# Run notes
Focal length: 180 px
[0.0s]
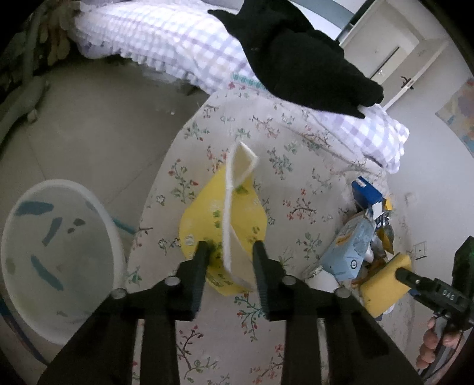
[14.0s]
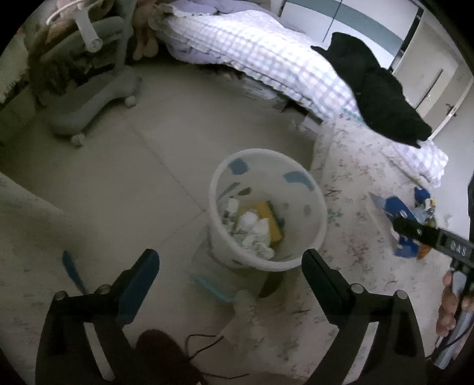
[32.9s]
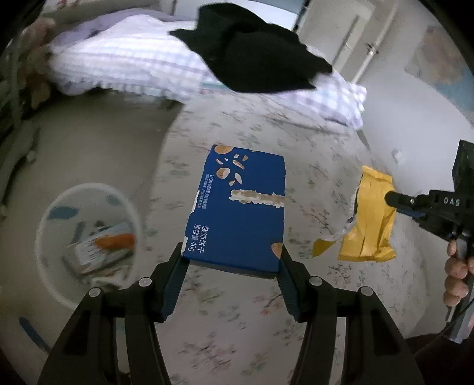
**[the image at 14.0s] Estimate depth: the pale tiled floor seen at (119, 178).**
Maybe 528mm.

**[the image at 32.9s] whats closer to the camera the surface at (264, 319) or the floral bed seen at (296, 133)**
I'd say the surface at (264, 319).

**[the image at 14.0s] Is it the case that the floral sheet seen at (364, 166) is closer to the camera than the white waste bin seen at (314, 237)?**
No.

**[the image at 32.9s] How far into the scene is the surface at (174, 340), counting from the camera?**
Roughly 140mm.

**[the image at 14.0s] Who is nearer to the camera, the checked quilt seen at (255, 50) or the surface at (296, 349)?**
It looks like the surface at (296, 349) is nearer.

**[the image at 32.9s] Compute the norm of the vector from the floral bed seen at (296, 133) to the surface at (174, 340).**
I get 428mm.

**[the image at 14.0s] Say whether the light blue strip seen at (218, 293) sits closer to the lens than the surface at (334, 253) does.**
No.

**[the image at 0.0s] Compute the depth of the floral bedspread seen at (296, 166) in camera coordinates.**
The depth is 261mm.

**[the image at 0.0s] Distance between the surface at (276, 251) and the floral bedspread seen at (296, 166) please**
It's about 138mm.

